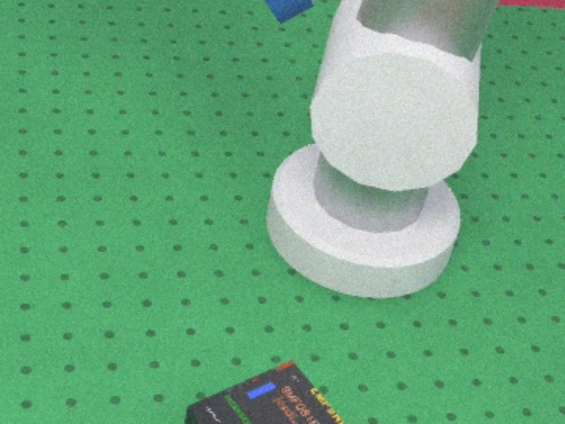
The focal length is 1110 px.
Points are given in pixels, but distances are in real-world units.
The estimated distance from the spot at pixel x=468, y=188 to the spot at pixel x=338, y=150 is 7.6 inches.
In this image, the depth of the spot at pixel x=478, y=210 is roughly 31.0 inches.
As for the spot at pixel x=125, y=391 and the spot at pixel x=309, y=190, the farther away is the spot at pixel x=309, y=190.
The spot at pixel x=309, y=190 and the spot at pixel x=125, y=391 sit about 7.2 inches from each other.
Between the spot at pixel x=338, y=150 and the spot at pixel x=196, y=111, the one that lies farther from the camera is the spot at pixel x=196, y=111.
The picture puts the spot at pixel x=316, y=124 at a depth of 24.9 inches.
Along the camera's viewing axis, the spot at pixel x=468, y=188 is 31.7 inches out.
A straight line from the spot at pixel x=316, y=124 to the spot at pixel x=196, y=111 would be 8.1 inches long.
